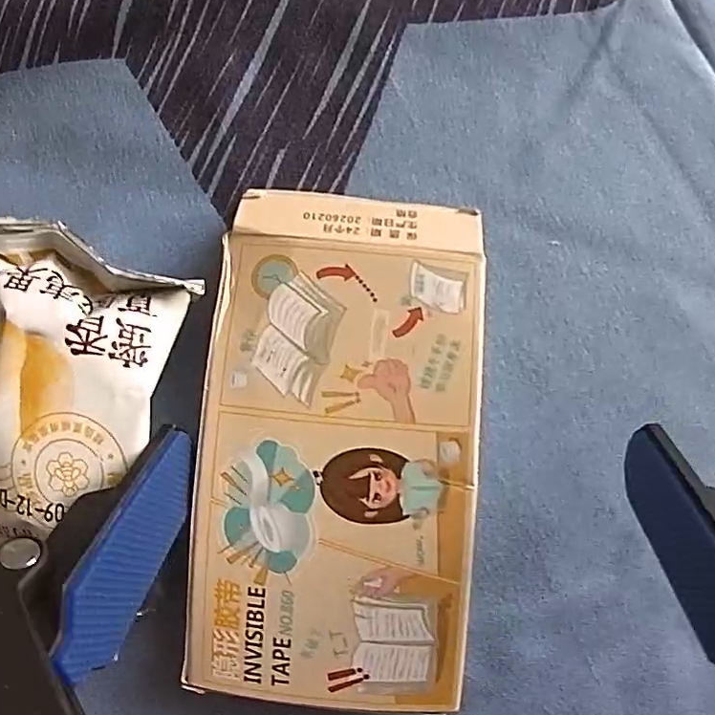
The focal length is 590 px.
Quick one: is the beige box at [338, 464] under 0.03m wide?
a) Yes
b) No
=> b)
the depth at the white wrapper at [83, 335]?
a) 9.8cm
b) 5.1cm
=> a)
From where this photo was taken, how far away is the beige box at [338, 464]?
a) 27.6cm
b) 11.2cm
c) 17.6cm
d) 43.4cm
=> b)
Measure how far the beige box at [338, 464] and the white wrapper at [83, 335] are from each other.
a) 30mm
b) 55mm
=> b)
